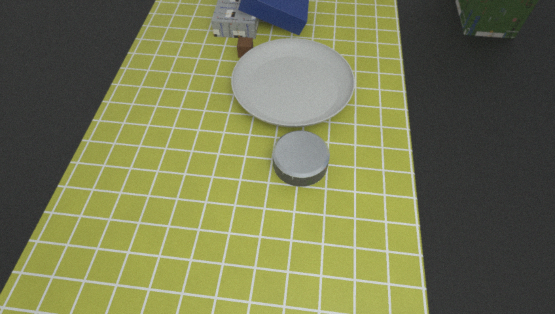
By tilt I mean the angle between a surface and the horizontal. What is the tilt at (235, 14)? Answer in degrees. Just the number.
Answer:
0
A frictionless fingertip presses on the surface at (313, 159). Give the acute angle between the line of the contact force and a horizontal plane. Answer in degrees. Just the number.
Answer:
90
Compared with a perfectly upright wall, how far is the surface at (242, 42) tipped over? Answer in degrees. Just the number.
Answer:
90
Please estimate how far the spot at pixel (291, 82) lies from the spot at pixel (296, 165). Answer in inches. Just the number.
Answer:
7.9
